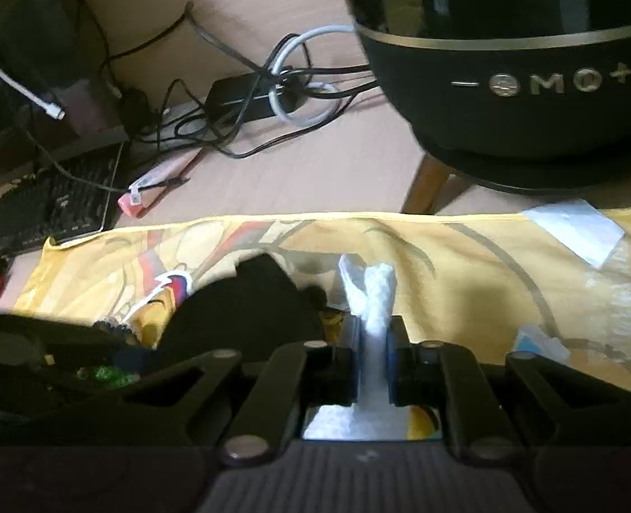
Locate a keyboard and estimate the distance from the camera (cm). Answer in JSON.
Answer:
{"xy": [53, 201], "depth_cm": 51.9}

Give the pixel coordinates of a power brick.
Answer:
(261,101)

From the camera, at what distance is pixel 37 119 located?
1.371 feet

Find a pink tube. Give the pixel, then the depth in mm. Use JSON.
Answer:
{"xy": [137, 204], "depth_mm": 442}

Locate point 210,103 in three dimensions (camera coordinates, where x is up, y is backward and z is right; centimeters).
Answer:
(18.0, -47.0, -13.0)

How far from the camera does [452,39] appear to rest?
148mm

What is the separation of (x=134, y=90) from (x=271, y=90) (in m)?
0.29

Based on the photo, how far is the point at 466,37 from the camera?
14.5cm

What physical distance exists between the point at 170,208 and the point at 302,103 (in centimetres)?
18.8

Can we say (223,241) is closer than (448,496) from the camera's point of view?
No

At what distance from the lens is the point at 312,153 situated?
392 millimetres

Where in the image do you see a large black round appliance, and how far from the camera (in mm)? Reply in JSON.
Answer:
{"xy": [537, 73], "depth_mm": 136}

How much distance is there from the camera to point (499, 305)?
22.1cm

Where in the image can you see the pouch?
(249, 303)

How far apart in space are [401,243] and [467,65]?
14.3cm

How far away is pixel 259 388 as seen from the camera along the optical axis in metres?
0.08

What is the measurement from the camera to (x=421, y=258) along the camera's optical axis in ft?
0.86

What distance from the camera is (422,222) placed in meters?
0.28

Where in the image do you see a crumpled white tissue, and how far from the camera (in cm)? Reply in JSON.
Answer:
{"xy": [370, 291], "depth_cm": 14.7}

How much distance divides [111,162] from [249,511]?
20.96 inches

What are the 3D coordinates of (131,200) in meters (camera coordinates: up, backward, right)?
(0.058, -0.434, -0.206)

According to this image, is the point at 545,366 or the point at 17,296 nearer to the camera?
the point at 545,366
